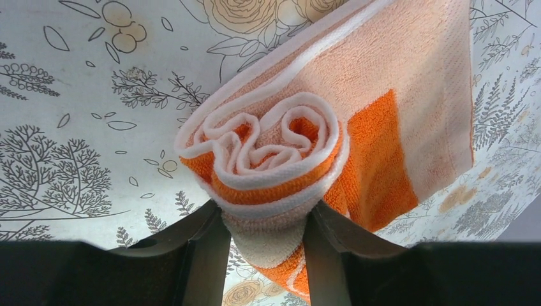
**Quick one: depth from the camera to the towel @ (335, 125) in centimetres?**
11.5 centimeters

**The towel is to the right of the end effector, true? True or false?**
true

